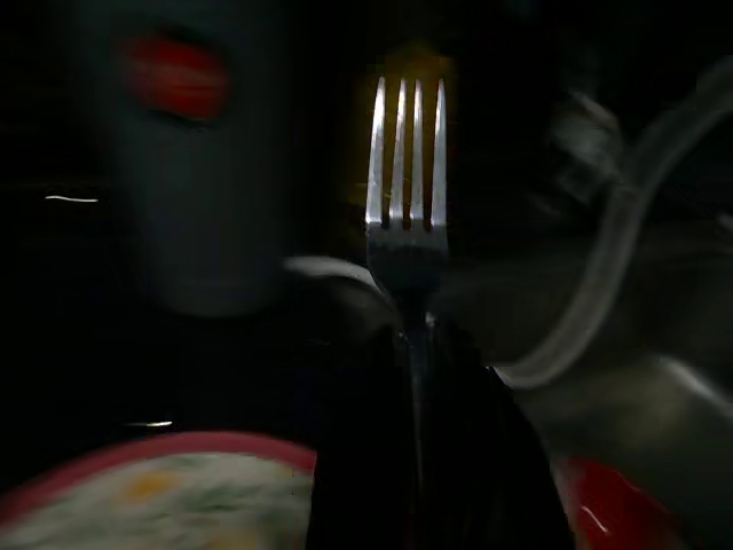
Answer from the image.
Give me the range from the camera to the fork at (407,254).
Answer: 12 cm
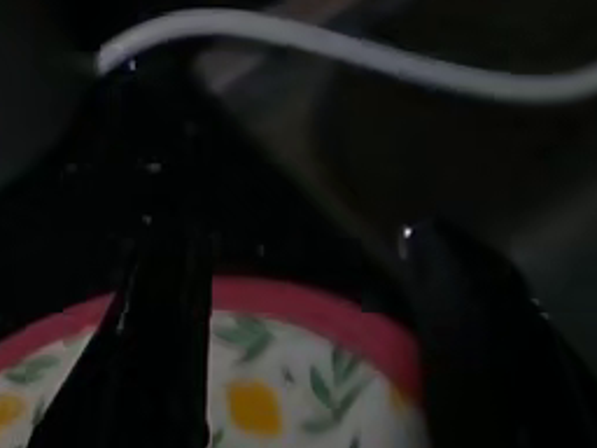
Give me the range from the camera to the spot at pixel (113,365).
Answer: 8 cm
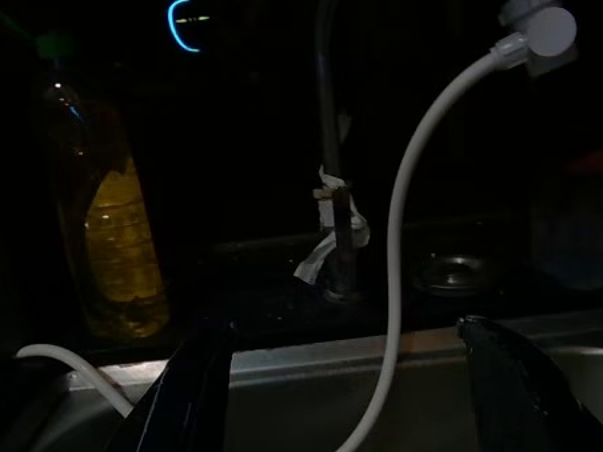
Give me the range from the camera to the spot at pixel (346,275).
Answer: 47 cm
